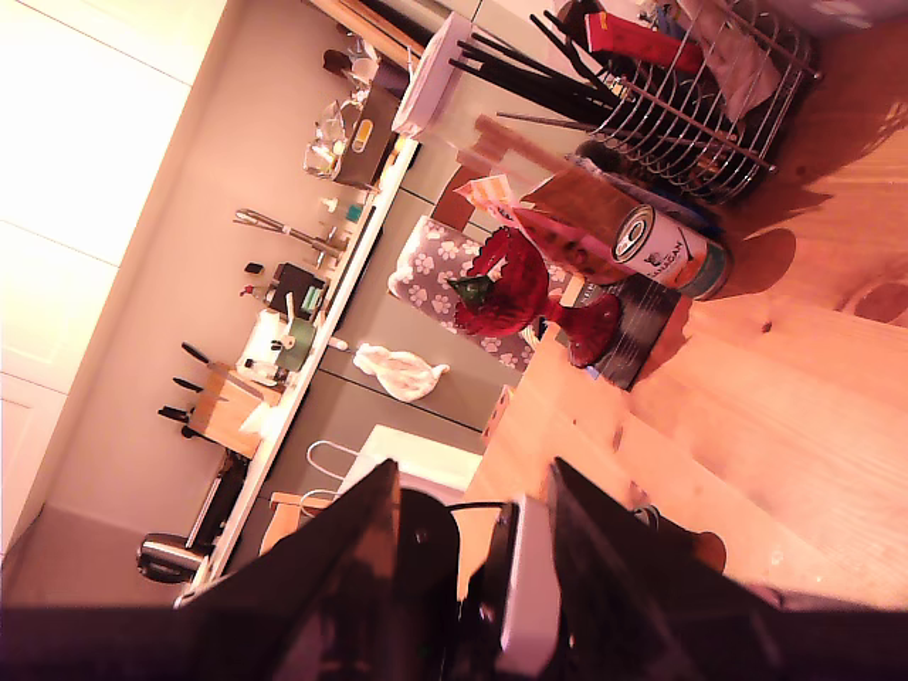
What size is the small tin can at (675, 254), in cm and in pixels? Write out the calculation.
Actual span ≈ 10.0 cm
Edges: (620, 227), (725, 279)
Apparent span = √((725 − 620)² + (279 − 227)²) = 117 px
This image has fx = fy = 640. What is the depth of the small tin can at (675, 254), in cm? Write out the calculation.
Distance = focal length × actual span ÷ apparent span = 640 × 10.0 ÷ 117 = 54.7 cm
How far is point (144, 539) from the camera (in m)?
2.296
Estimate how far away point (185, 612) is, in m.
0.058
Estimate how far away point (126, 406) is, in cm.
228.5
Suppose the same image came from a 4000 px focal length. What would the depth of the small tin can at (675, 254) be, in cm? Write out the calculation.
Distance = focal length × actual span ÷ apparent span = 4000 × 10.0 ÷ 117 = 341.9 cm
